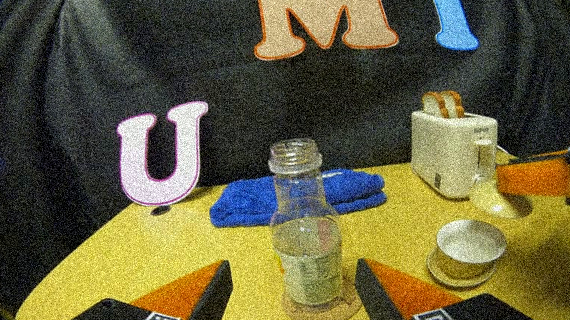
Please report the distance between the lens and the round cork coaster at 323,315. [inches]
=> 7.1
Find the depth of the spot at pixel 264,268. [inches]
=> 11.0
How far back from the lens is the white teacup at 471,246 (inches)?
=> 7.3
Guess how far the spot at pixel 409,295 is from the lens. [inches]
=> 3.4
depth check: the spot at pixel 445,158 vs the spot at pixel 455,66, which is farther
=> spot at pixel 455,66
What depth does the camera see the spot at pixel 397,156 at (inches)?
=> 22.3
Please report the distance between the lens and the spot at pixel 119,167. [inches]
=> 22.4
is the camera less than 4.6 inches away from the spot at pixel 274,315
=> no
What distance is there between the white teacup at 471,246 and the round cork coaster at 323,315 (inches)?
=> 7.0
